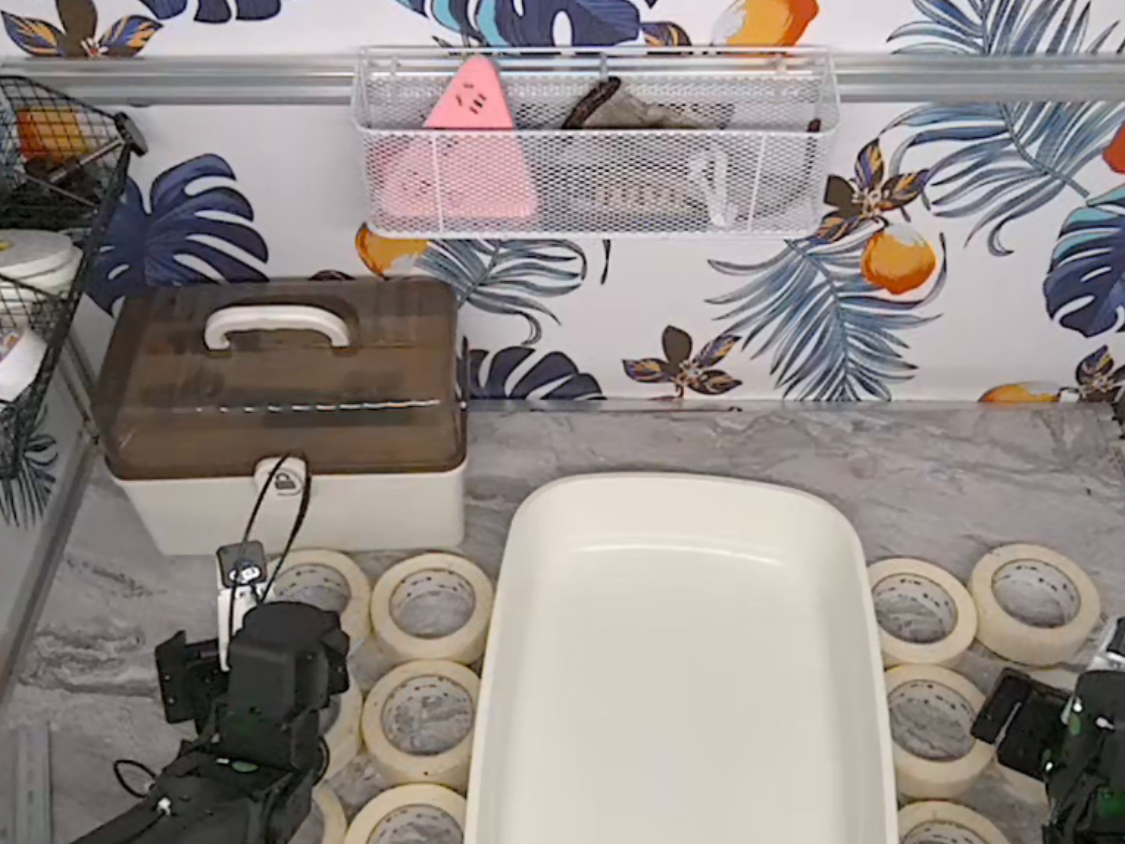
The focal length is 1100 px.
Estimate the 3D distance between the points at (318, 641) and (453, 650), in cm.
28.9
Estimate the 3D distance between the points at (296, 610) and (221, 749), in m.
0.101
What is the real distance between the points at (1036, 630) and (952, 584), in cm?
8.4
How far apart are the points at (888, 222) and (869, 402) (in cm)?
25.0
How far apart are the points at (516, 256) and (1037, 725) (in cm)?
65.2
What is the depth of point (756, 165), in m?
0.886
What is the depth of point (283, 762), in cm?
71.0
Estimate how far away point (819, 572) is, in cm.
107.4
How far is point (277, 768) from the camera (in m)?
0.700
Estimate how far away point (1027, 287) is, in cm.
114.5
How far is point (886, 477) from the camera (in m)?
1.176
